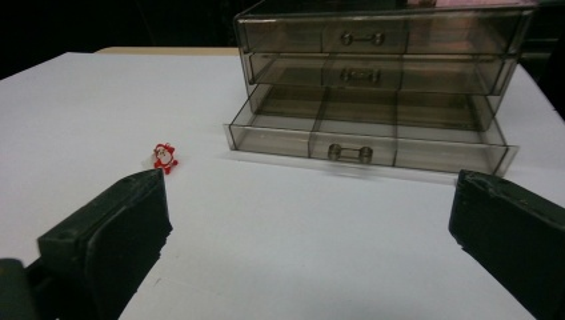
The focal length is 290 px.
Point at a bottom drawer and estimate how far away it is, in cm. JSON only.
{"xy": [371, 128], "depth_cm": 28.6}
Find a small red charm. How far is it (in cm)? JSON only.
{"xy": [163, 151], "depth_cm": 25.9}
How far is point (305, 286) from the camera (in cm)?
17.1
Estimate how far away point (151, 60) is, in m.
0.510
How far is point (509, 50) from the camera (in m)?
0.210
